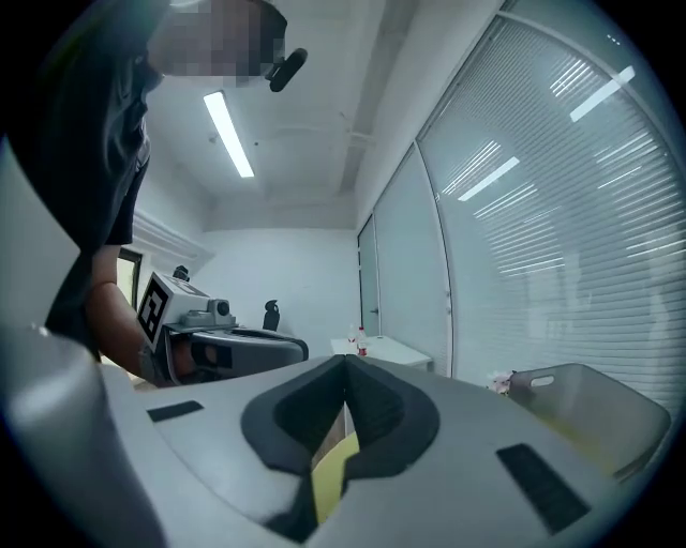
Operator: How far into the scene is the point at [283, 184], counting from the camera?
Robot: Approximately 113.2 in.
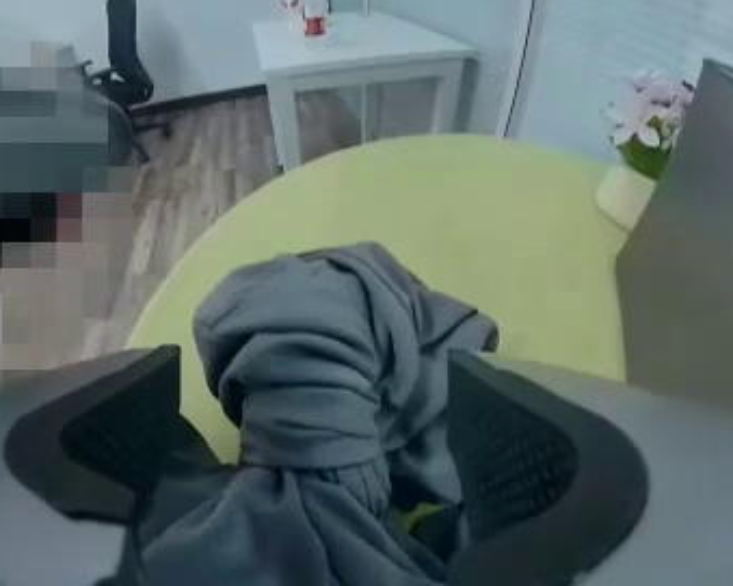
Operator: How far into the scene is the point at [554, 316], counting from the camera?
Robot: Approximately 12.9 in.
